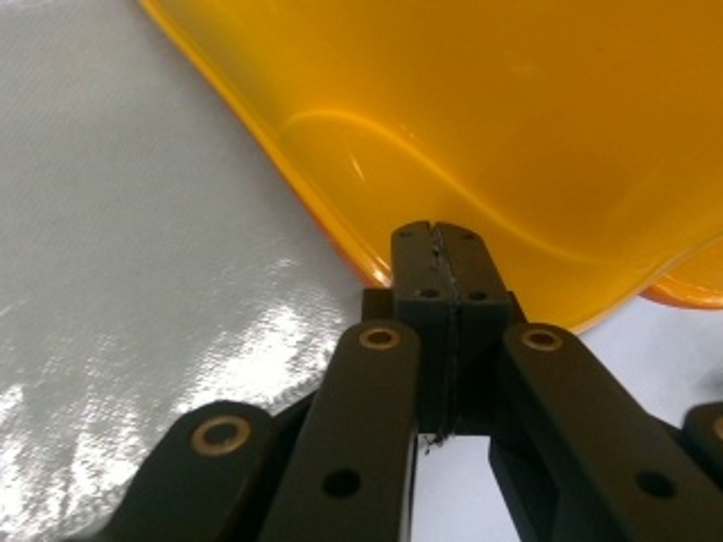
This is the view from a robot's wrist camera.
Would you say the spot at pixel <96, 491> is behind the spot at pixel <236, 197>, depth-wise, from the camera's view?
No.
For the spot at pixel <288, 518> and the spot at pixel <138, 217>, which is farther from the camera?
The spot at pixel <138, 217>.
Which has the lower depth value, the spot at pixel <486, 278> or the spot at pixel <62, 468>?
The spot at pixel <486, 278>.
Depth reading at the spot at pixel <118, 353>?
0.284 meters.
